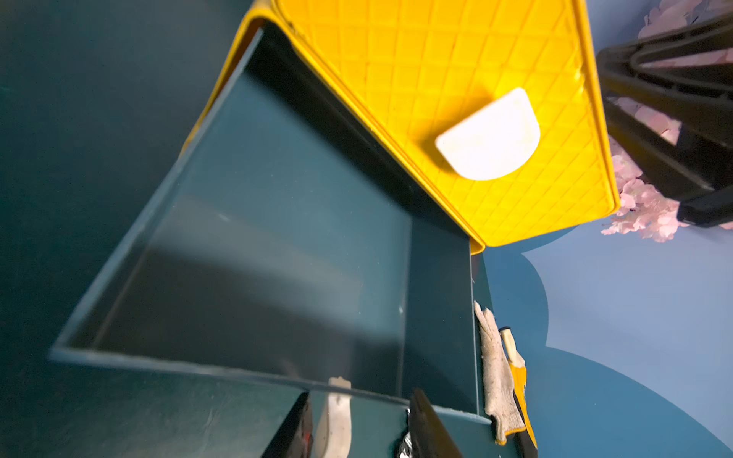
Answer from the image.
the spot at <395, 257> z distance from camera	21 cm
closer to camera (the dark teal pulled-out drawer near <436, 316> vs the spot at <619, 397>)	the dark teal pulled-out drawer near <436, 316>
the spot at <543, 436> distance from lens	55 cm
